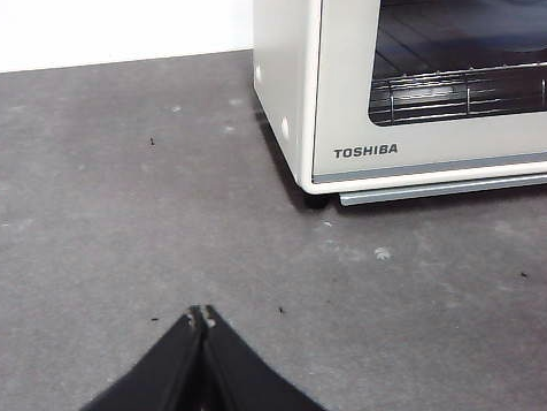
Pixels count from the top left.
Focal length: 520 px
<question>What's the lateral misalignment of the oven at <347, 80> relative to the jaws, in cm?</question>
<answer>Something like 8.6 cm to the right.</answer>
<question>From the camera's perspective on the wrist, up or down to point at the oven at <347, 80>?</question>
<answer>Direction: up.</answer>
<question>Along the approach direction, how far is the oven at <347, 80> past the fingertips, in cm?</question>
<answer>21.4 cm or so.</answer>
